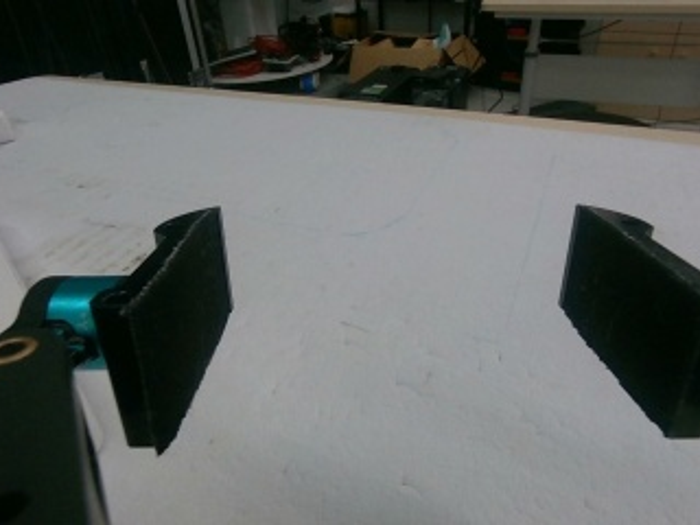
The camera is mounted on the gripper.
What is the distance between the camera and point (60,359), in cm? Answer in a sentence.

The distance between the lens and point (60,359) is 6.3 centimetres.

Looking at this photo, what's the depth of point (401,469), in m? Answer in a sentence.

Point (401,469) is at a depth of 0.150 metres.

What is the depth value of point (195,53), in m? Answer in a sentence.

In this image, the depth of point (195,53) is roughly 2.184 metres.

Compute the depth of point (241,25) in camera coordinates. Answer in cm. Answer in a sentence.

Point (241,25) is at a depth of 273.8 centimetres.

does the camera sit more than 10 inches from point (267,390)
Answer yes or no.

No.

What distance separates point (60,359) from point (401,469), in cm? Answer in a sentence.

As the crow flies, point (60,359) to point (401,469) is 11.5 centimetres.

